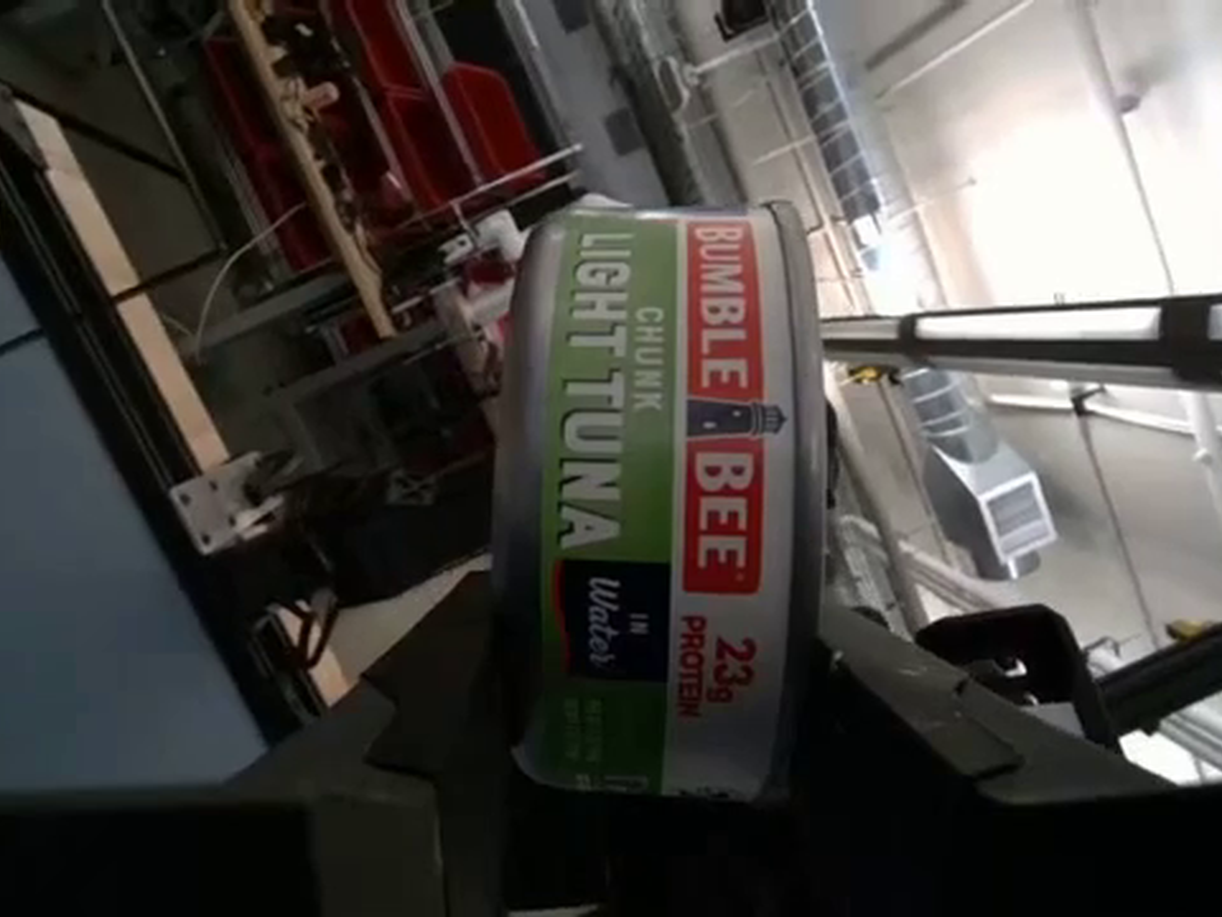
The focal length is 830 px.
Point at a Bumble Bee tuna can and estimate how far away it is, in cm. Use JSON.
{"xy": [658, 510], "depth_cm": 8.4}
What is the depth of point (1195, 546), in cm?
266.3
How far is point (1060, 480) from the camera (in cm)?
332.6
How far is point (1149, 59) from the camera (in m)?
1.93
